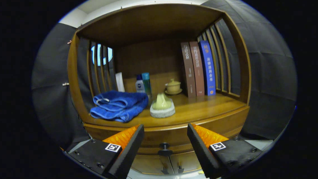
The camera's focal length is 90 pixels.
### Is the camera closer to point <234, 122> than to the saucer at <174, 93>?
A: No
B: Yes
B

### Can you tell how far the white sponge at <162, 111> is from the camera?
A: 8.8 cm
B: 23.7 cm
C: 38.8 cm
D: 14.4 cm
B

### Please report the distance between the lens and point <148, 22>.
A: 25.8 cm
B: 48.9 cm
A

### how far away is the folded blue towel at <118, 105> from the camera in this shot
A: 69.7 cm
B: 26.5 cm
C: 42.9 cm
B

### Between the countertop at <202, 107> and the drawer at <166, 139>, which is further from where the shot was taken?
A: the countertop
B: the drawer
A

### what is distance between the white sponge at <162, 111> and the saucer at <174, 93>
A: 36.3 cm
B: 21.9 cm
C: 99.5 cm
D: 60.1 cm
B

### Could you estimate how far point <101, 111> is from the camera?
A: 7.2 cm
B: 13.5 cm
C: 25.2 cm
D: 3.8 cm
C

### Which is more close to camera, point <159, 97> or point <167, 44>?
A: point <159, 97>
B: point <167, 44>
A

